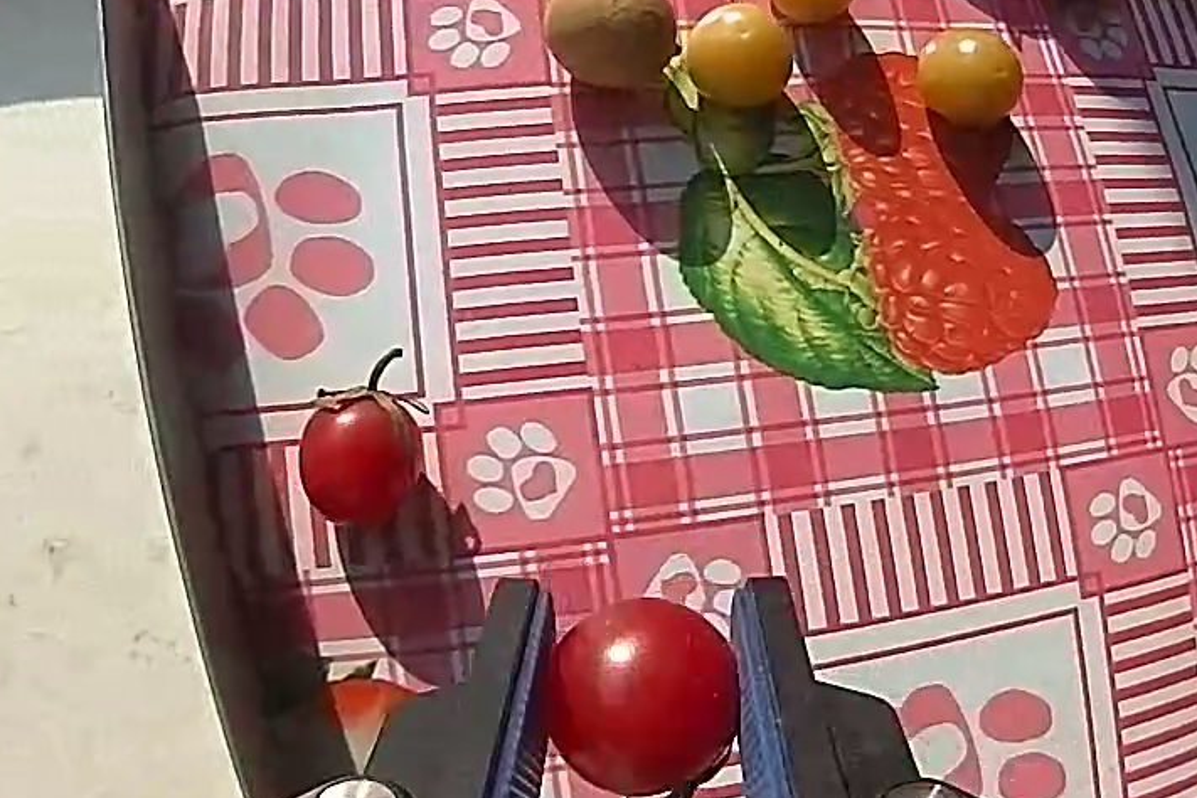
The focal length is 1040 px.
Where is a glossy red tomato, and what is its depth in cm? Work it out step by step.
Location: (357, 450)
Edges: (346, 393), (370, 524)
Size in pixels = sqrt((370 - 346)^2 + (524 - 393)^2) = 133 px
Physical size ≈ 2.3 cm
Depth = focal length * physical size / size in pixels = 1040 * 2.3 / 133 = 18.0 cm
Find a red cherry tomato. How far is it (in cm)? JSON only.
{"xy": [637, 677], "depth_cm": 10.2}
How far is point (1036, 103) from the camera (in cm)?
23.4
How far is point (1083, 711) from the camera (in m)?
0.20
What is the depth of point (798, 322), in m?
0.21
